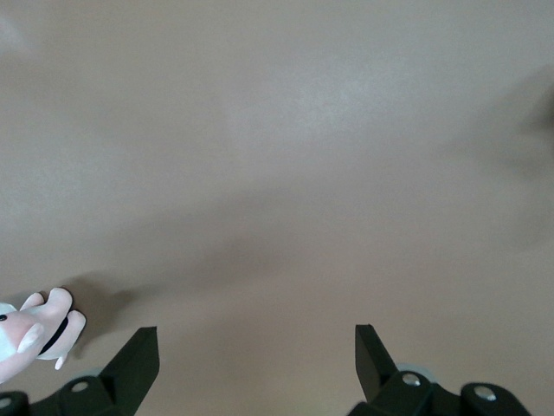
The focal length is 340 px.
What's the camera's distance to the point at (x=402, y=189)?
57.3 cm.
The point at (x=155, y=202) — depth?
58.3 cm.
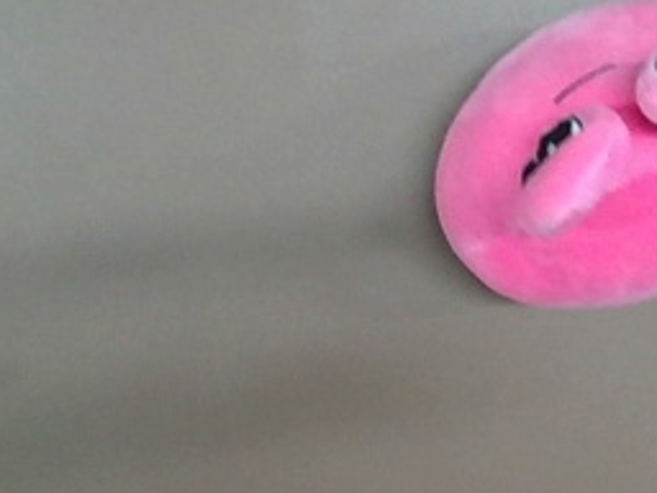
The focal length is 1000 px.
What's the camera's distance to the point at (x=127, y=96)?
62.0 cm.
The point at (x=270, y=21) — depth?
59.9 cm.
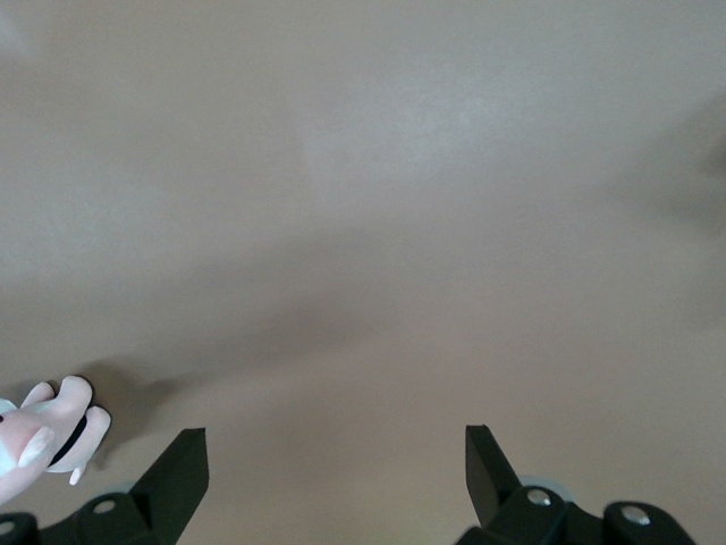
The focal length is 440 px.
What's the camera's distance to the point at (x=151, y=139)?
53.1 cm.
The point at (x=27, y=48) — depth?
51.1 cm.
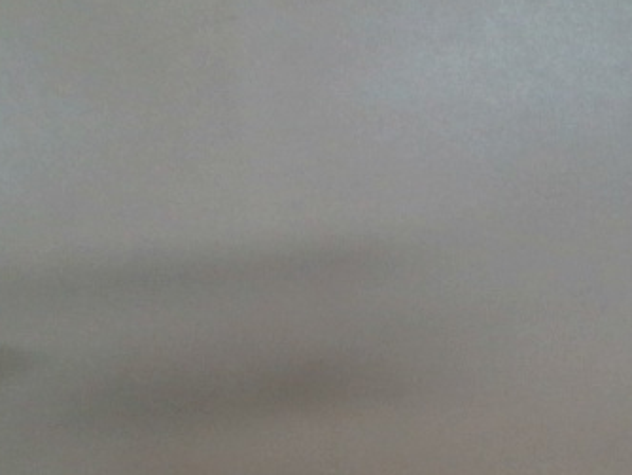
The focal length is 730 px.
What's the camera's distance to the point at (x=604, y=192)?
56.8 cm.
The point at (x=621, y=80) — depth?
55.6 cm.
